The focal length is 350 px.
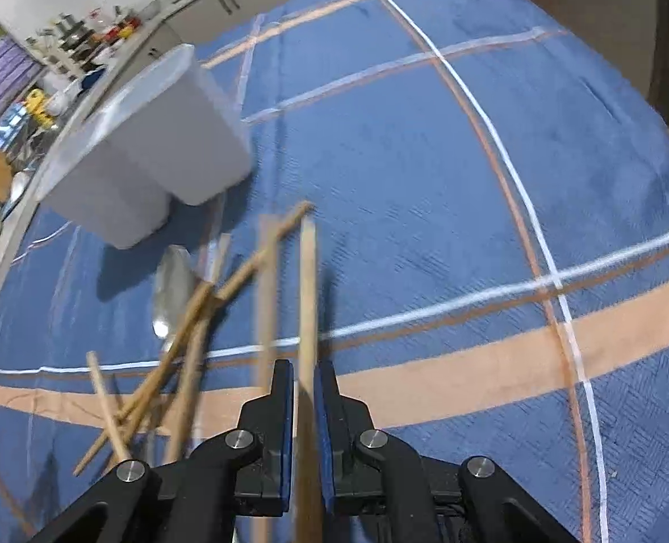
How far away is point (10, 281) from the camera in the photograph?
377mm

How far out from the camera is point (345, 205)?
189 millimetres

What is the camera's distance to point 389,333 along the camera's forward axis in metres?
0.147

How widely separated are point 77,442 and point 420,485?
253 mm

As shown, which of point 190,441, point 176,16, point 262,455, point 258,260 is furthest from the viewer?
point 176,16

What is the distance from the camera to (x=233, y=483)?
63 millimetres

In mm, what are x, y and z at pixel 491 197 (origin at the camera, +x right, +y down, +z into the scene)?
(78, -36, 158)

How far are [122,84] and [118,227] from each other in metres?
1.388

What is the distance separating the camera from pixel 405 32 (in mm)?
259

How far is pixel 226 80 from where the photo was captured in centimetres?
34.2

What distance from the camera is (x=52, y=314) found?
268 millimetres

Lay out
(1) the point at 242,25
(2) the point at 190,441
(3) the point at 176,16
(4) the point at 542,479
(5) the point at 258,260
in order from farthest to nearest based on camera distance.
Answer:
(3) the point at 176,16 → (1) the point at 242,25 → (5) the point at 258,260 → (2) the point at 190,441 → (4) the point at 542,479

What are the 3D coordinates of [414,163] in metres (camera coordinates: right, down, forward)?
(0.046, -0.060, 0.185)

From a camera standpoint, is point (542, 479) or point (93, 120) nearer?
point (542, 479)

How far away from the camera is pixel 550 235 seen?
13.7 centimetres

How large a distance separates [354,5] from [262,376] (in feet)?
1.358

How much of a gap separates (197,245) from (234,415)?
0.119 metres

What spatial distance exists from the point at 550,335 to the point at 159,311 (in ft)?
0.660

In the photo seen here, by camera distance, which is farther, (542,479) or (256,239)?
(256,239)

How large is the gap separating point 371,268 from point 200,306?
92mm

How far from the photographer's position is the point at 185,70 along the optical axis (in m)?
0.160

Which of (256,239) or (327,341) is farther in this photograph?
(256,239)

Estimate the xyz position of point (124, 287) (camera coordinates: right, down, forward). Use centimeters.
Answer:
(-16.1, 1.2, 23.4)
